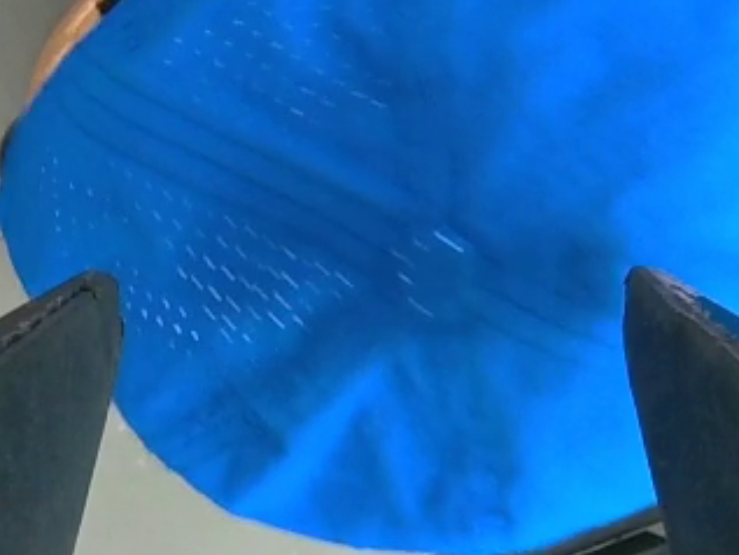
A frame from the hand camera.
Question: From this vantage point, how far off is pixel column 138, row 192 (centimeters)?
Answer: 16.4 centimeters.

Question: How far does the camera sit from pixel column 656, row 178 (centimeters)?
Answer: 15.6 centimeters.

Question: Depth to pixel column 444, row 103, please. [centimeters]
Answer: 15.7 centimeters.

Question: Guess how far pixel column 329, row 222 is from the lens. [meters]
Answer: 0.160 meters.

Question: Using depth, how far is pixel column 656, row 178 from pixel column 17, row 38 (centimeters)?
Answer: 23.3 centimeters.

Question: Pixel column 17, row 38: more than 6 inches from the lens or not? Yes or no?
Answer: Yes.

